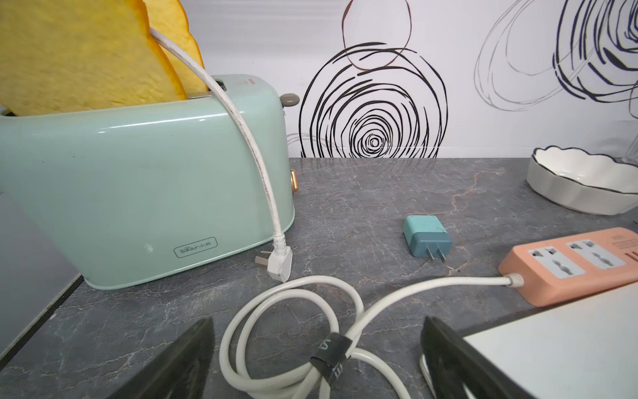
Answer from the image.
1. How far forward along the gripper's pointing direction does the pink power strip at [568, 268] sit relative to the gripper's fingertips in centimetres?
10.4 cm
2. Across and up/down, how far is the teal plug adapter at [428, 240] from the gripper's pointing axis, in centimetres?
right: 12.7 cm and down: 6.2 cm
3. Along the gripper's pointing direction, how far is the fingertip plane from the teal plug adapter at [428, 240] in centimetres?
14.5 cm
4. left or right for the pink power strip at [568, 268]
right
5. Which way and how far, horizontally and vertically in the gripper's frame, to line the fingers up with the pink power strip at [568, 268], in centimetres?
right: 24.6 cm and down: 6.3 cm
